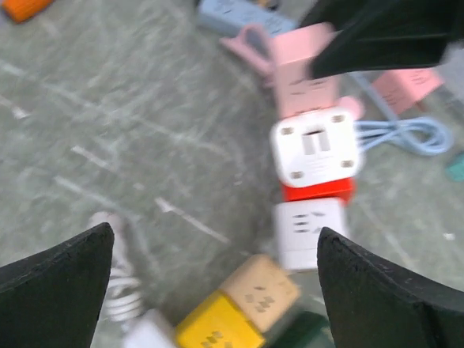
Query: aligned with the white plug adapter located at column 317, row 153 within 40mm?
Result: no
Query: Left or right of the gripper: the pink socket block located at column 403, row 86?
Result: right
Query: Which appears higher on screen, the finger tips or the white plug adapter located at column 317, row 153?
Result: the white plug adapter located at column 317, row 153
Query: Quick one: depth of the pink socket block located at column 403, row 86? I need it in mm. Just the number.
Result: 451
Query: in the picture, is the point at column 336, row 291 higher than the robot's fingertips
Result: no
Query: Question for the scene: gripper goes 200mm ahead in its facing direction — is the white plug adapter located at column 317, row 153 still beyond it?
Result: no
